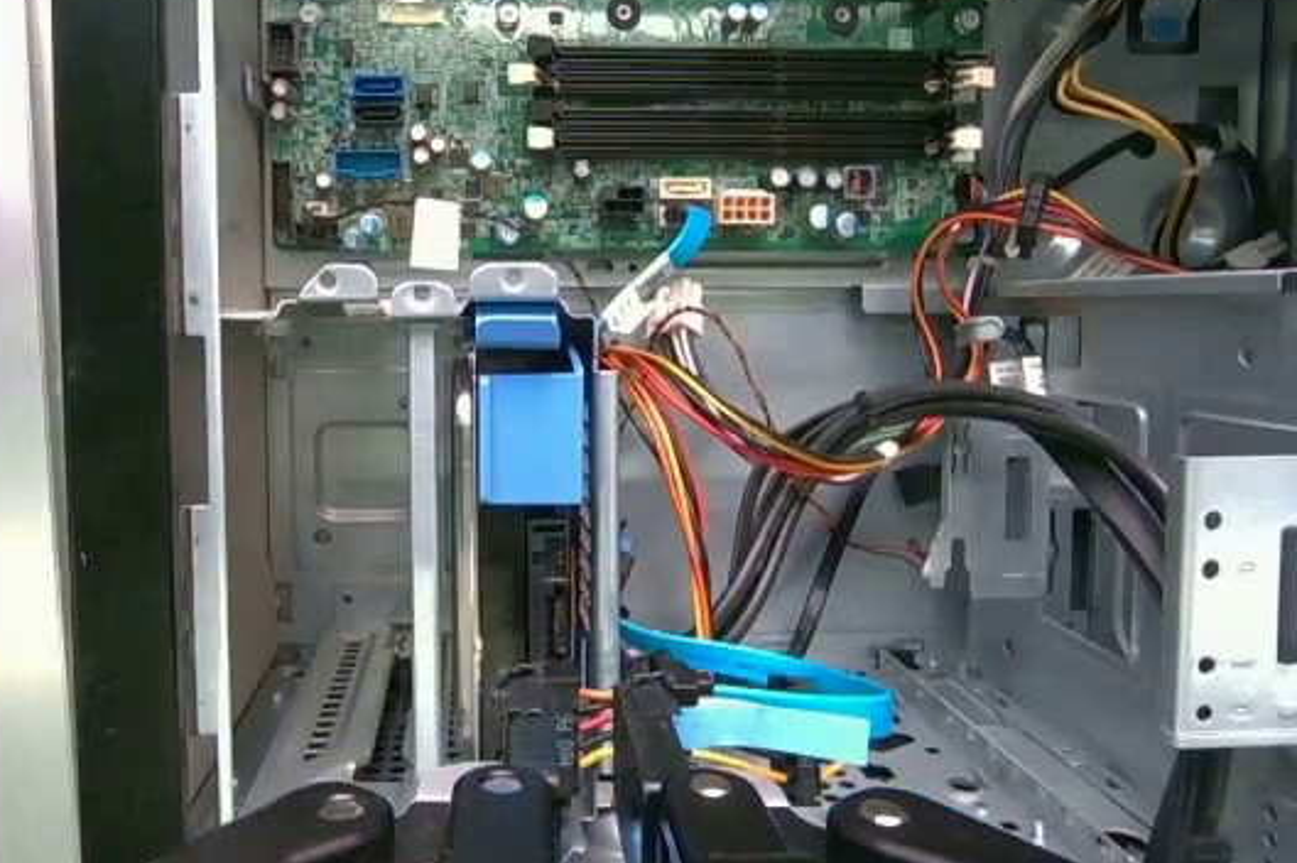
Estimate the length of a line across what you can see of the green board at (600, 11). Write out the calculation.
Real size ≈ 24.2 cm
Endpoints: (268, 11), (979, 11)
Size in the image = 979 − 268 = 711 px
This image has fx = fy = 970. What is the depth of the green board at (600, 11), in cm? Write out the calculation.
Depth = focal length × real size ÷ size in the image = 970 × 24.2 ÷ 711 = 33.0 cm
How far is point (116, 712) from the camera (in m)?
0.177
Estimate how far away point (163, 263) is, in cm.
17.3
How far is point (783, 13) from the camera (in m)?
0.329
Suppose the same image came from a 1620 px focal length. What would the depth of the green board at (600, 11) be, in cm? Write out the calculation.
Depth = focal length × real size ÷ size in the image = 1620 × 24.2 ÷ 711 = 55.1 cm
